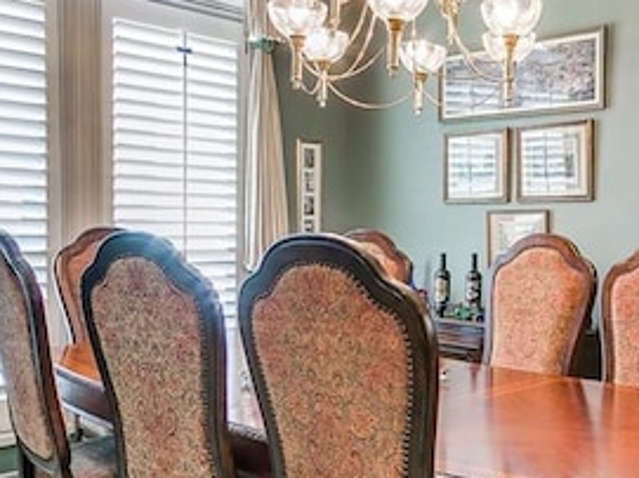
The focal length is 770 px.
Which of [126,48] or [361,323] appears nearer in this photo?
[361,323]

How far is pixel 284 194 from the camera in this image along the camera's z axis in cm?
452

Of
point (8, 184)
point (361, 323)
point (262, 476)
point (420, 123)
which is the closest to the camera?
point (361, 323)

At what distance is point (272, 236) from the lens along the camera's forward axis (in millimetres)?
4460

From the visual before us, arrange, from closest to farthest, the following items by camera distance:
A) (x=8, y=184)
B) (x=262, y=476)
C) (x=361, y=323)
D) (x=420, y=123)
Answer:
1. (x=361, y=323)
2. (x=262, y=476)
3. (x=8, y=184)
4. (x=420, y=123)

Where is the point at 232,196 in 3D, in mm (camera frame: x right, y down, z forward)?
(-469, -239, 4450)

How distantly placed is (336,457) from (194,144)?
3.05m

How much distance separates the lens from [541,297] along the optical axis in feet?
9.17

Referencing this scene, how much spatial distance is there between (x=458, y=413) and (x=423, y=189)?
2.78 meters

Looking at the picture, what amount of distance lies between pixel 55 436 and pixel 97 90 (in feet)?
7.07

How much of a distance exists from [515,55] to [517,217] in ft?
6.20

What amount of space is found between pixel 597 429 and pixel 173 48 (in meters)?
3.23

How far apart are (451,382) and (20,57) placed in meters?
2.59

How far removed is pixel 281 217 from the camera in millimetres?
4481

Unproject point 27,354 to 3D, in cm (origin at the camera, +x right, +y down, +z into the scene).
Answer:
(-80, 33, 229)

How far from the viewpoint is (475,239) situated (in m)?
4.28

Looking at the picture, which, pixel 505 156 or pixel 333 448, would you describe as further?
pixel 505 156

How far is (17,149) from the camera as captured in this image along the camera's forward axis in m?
3.73

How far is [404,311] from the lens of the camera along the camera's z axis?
1.32m

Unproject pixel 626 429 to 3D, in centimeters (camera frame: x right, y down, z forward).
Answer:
(71, 44, 169)

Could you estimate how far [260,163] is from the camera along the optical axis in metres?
4.42

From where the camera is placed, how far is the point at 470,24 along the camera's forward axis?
4281mm
